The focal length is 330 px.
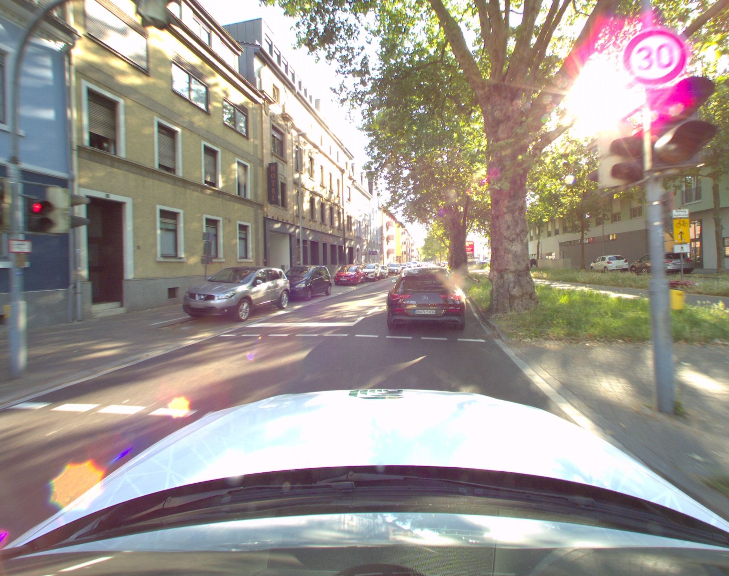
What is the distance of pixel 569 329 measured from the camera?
6.53 meters

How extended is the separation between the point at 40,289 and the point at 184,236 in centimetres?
542

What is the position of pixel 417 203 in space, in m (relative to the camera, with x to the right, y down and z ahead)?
(6.09, -9.53, 37.22)

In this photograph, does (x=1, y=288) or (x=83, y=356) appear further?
(x=1, y=288)

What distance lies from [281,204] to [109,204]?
38.2ft

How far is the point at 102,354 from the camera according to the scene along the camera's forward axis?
21.4ft

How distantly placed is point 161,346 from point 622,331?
9.05 metres

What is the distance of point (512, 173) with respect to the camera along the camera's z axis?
6.91 m

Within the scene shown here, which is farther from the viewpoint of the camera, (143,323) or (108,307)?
(108,307)

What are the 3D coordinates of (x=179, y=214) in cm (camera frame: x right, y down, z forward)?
(-756, -300, 1355)

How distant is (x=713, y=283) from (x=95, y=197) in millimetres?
19913

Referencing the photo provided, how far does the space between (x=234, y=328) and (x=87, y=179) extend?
259 inches

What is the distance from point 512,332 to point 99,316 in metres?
11.9

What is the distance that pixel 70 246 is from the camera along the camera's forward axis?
958cm

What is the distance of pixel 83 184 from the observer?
9948 millimetres

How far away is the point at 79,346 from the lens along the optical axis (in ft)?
23.2

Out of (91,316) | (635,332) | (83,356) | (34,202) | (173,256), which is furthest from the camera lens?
(173,256)

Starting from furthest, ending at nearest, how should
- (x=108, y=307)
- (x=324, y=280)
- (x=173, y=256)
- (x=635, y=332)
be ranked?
(x=324, y=280) > (x=173, y=256) > (x=108, y=307) > (x=635, y=332)

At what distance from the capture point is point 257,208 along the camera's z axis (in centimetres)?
1916

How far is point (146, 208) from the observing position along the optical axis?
39.5 feet

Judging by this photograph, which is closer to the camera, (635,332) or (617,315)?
(635,332)

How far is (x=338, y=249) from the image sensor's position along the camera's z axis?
33.9 metres

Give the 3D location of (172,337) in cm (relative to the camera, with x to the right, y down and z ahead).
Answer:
(-446, 112, 794)
